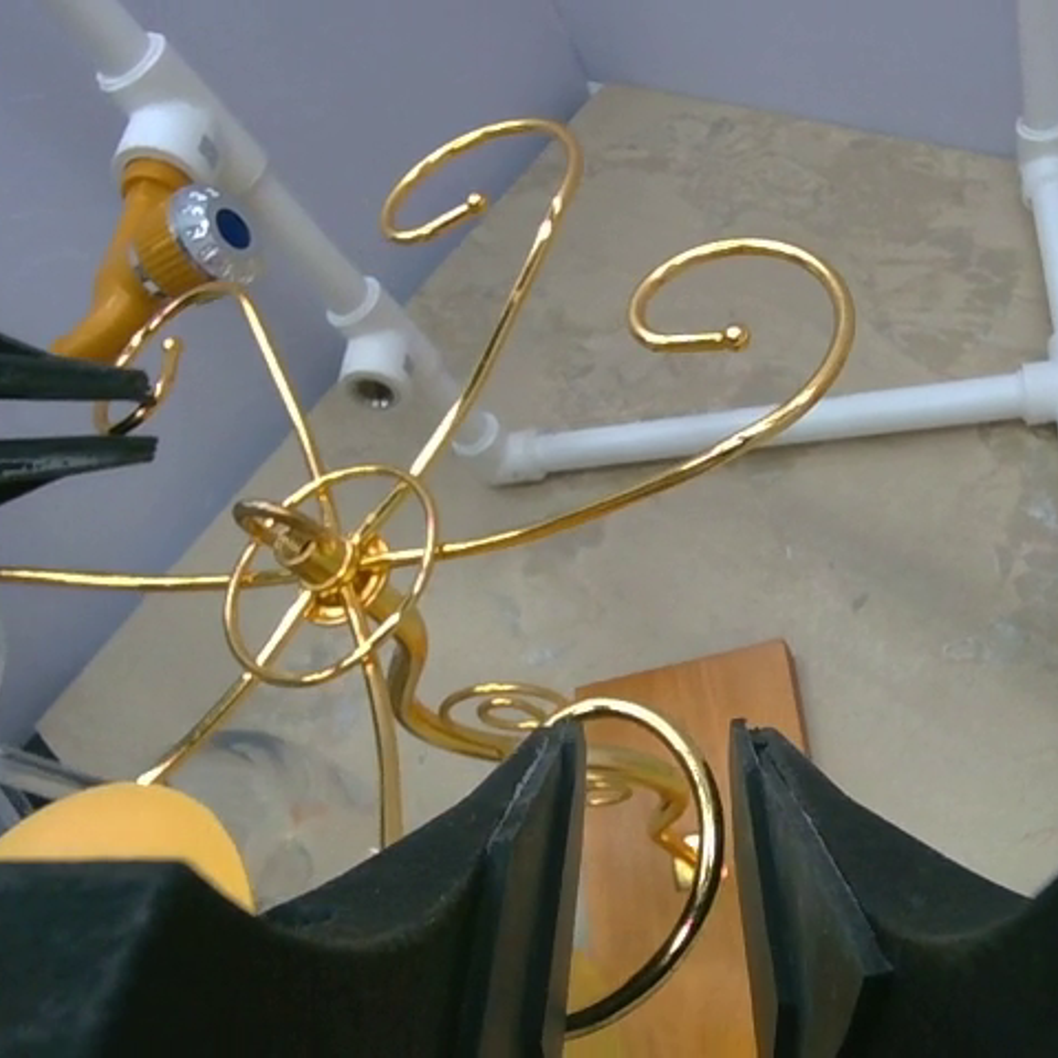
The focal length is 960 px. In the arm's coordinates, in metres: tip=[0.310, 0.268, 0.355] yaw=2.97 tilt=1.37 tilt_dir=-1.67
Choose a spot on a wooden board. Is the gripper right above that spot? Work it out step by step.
Wooden board: pixel (721, 688)
Spot straight below the gripper: (922, 975)
Error right in the picture ~ -0.082 m
Error up in the picture ~ 0.139 m
Picture right, in the arm's axes = (cos(yaw), sin(yaw)) = (cos(2.97), sin(2.97)) = (-0.985, 0.171)
Picture up, in the arm's axes = (-sin(yaw), cos(yaw)) = (-0.171, -0.985)
Move = error right * picture right + error up * picture up = -0.082 * (-0.985, 0.171) + 0.139 * (-0.171, -0.985) = (0.057, -0.151) m
Goal = tip + move = (0.310, 0.268) + (0.057, -0.151) = (0.367, 0.117) m
Length of the move = sqrt(0.057**2 + (-0.151)**2) = 0.161 m
Lined up (within 0.02 m)? 0.161 >= 0.02, so no
